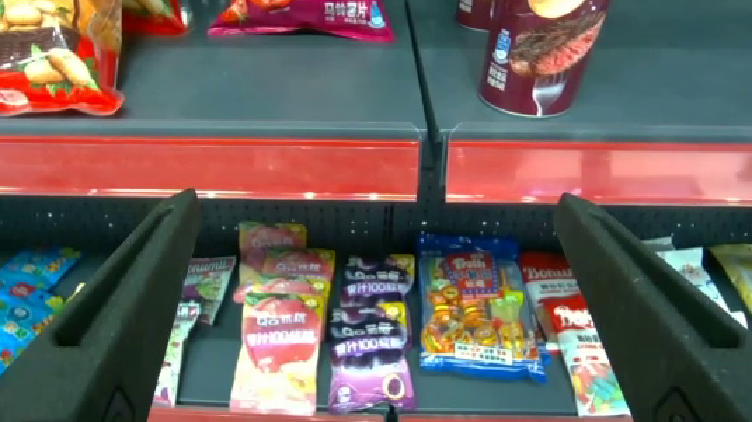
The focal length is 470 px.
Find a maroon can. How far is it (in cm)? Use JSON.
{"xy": [553, 0], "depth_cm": 27.0}
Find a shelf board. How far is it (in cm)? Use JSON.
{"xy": [270, 117], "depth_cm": 31.1}
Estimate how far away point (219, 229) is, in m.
0.770
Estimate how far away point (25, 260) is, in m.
0.765
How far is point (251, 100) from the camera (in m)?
0.333
